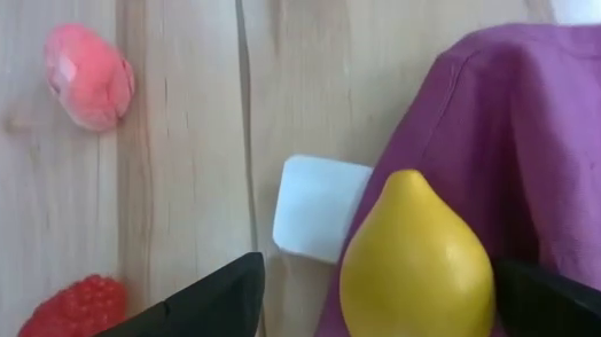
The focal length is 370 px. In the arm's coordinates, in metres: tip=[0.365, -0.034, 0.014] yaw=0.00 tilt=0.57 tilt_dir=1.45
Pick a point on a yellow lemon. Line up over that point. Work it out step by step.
Yellow lemon: at (415, 284)
Spot straight below the gripper: (390, 268)
Error right in the picture ~ 0.003 m
Error up in the picture ~ -0.004 m
Picture right, in the arm's axes = (cos(yaw), sin(yaw)) = (cos(0.00), sin(0.00)) = (1.000, 0.000)
Picture up, in the arm's axes = (-sin(yaw), cos(yaw)) = (0.000, 1.000)
Move = error right * picture right + error up * picture up = 0.003 * (1.000, 0.000) + (-0.004) * (0.000, 1.000) = (0.003, -0.004) m
New position = tip + move = (0.365, -0.034) + (0.003, -0.004) = (0.368, -0.038) m
Distance to move = sqrt(0.003**2 + (-0.004)**2) = 0.005 m
Lined up before moving (within 0.02 m)? 0.005 < 0.02, so yes
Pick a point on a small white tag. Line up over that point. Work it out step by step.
Small white tag: at (318, 211)
Spot straight below the gripper: (390, 268)
Error right in the picture ~ -0.022 m
Error up in the picture ~ 0.020 m
Picture right, in the arm's axes = (cos(yaw), sin(yaw)) = (cos(0.00), sin(0.00)) = (1.000, 0.000)
Picture up, in the arm's axes = (-sin(yaw), cos(yaw)) = (0.000, 1.000)
Move = error right * picture right + error up * picture up = -0.022 * (1.000, 0.000) + 0.020 * (0.000, 1.000) = (-0.022, 0.020) m
New position = tip + move = (0.365, -0.034) + (-0.022, 0.020) = (0.343, -0.014) m
Distance to move = sqrt((-0.022)**2 + 0.020**2) = 0.030 m
Lined up before moving (within 0.02 m)? 0.030 >= 0.02, so no
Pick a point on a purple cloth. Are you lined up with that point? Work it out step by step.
Purple cloth: at (572, 149)
Spot straight below the gripper: (390, 268)
Error right in the picture ~ 0.047 m
Error up in the picture ~ 0.032 m
Picture right, in the arm's axes = (cos(yaw), sin(yaw)) = (cos(0.00), sin(0.00)) = (1.000, 0.000)
Picture up, in the arm's axes = (-sin(yaw), cos(yaw)) = (0.000, 1.000)
Move = error right * picture right + error up * picture up = 0.047 * (1.000, 0.000) + 0.032 * (0.000, 1.000) = (0.047, 0.032) m
New position = tip + move = (0.365, -0.034) + (0.047, 0.032) = (0.412, -0.002) m
Distance to move = sqrt(0.047**2 + 0.032**2) = 0.057 m
Lined up (within 0.02 m)? 0.057 >= 0.02, so no
